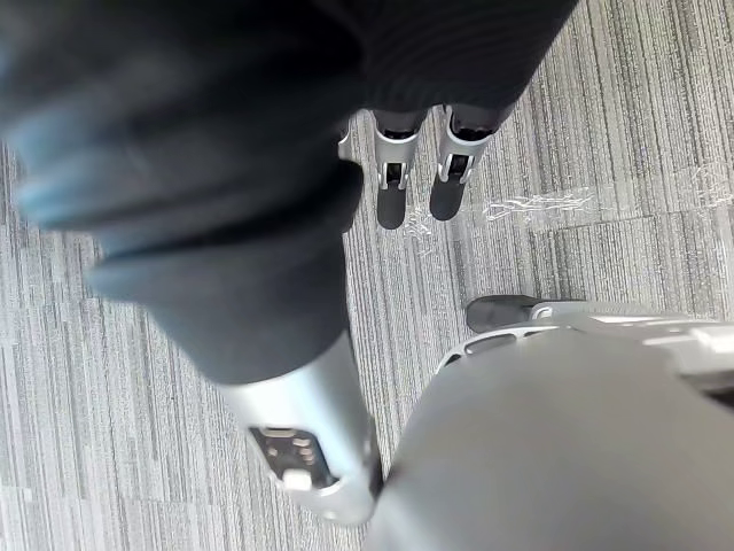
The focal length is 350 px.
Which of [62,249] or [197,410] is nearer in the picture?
[197,410]

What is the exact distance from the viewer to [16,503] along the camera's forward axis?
0.91 m

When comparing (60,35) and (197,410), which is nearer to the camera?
(60,35)

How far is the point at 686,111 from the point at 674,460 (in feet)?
1.93

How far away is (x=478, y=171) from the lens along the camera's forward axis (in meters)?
0.54

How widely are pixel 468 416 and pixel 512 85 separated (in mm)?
84

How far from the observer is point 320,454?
0.07 m

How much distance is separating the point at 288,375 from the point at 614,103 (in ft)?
2.06

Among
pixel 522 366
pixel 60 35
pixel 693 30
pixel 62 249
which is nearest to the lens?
pixel 60 35

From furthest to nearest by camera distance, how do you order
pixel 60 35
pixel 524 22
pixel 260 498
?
1. pixel 260 498
2. pixel 524 22
3. pixel 60 35

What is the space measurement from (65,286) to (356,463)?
102.8 centimetres

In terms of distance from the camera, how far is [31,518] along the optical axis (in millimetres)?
898

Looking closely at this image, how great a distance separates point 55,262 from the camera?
84.4 centimetres

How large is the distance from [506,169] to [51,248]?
1.04 metres

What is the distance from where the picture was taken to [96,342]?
0.80 meters

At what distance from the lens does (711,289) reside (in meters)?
0.45

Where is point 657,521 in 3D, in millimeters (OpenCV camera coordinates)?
(66, 51, 74)

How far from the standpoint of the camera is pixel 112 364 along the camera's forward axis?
2.579ft

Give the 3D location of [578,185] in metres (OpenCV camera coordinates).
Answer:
(0.319, -0.148, 0.500)

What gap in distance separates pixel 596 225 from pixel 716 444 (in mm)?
479

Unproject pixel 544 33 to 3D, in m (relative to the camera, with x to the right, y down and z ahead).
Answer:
(0.039, -0.052, 0.071)

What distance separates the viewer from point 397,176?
0.601ft

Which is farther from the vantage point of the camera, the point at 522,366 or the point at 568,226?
the point at 568,226
